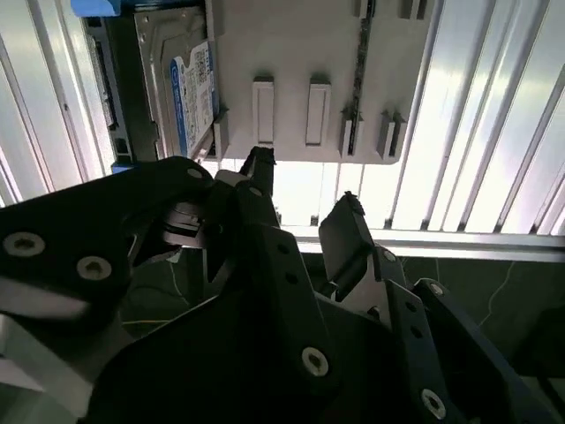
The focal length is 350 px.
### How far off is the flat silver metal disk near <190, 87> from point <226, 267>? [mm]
I'd say 152 mm.

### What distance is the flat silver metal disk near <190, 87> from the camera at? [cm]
The depth is 21.4 cm.

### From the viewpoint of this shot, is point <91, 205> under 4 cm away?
no

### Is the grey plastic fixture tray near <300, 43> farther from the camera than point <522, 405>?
yes

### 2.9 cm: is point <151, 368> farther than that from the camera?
yes

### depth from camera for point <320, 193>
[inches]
It's about 14.1 in away.

